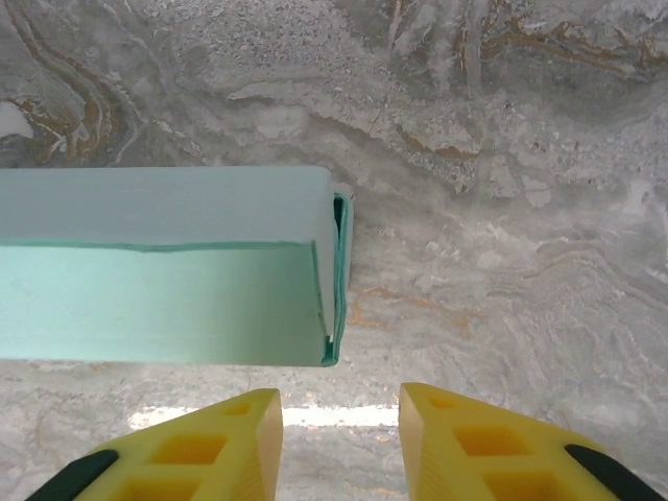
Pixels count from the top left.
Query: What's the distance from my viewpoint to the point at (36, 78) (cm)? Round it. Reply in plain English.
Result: The distance from the camera to the point at (36, 78) is 20cm.
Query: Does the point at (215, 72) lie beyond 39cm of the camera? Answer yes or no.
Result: no
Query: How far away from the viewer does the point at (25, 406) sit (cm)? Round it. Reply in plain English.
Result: In this image, the depth of the point at (25, 406) is roughly 21cm.
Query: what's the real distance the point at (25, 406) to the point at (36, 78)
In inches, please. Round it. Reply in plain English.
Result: The vector from the point at (25, 406) to the point at (36, 78) has a length of 6in.
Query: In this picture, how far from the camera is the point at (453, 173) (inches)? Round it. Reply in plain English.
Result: From the lens, the point at (453, 173) is about 8in away.
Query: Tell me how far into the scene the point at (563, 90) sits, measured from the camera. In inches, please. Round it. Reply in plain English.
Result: The distance between the lens and the point at (563, 90) is 7in.
